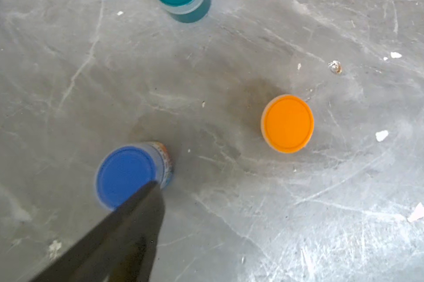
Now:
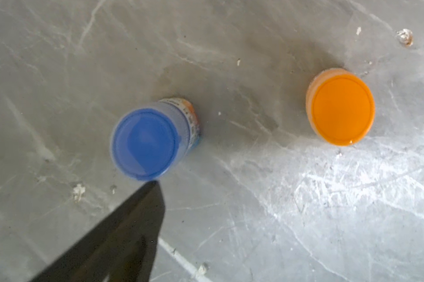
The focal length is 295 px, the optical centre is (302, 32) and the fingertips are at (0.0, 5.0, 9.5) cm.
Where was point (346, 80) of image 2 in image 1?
[289, 100]
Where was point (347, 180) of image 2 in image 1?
[303, 192]
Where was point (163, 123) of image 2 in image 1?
[141, 157]
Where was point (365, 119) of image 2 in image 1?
[307, 129]
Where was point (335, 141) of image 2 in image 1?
[285, 150]
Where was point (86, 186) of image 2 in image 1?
[62, 241]
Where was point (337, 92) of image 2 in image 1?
[283, 110]
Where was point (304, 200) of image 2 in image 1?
[268, 217]
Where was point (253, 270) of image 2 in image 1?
out of view
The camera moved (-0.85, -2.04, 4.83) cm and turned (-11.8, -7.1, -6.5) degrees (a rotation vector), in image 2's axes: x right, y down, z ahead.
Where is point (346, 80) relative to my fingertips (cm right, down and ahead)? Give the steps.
Same point in image 1: (289, 100)
Lens distortion: small
With the camera's turn undone = (289, 100) rotated by (11.8, 7.1, 6.5) degrees = (321, 38)
Shift in y = 38 − 80 = -42 px
Pixels from centre = 38 − 32 = 6 px
Depth = (focal length × move down − pixels from centre × move ahead) ÷ shift = (295 × (-2.04) − 6 × 4.83) ÷ (-42) = (-601.8 − 28.98) ÷ (-42) = -630.78 ÷ (-42) = 15.0 cm
Right of the camera = (x − centre x) × depth ÷ focal length = (346 − 302) × 15.0 ÷ 295 = 2.2 cm
Down from the camera = (y − centre y) × depth ÷ focal length = (80 − 32) × 15.0 ÷ 295 = 2.4 cm
From the fingertips = (right, down, depth) − fingertips = (2.2, 2.4, 15.0) − (0.0, 5.0, 9.5) = (2.2, -2.6, 5.5) cm
Between the fingers? no
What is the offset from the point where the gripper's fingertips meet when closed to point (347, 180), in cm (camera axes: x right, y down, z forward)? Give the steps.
Same point in image 1: (303, 192)
Lens distortion: small
With the camera's turn undone = (303, 192) rotated by (11.8, 7.1, 6.5) degrees = (325, 122)
Shift in y = 122 − 180 = -58 px
Pixels from centre = 122 − 32 = 90 px
Depth = (focal length × move down − pixels from centre × move ahead) ÷ shift = (295 × (-2.04) − 90 × 4.83) ÷ (-58) = (-601.8 − 434.7) ÷ (-58) = -1036.5 ÷ (-58) = 17.9 cm
Right of the camera ≈ 2.7 cm
Down from the camera ≈ 8.5 cm
From the fingertips = (right, down, depth) − fingertips = (2.7, 8.5, 17.9) − (0.0, 5.0, 9.5) = (2.7, 3.5, 8.4) cm
Between the fingers? no
